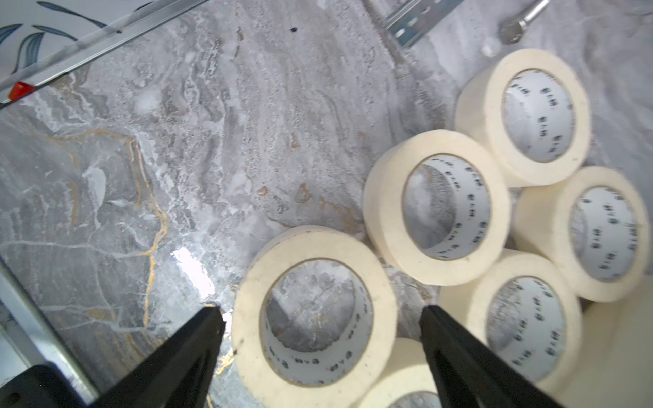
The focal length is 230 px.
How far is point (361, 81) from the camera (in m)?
0.213
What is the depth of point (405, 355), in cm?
18.0
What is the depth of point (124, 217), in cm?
17.1
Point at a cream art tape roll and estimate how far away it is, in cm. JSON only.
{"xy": [522, 109], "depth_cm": 24.4}
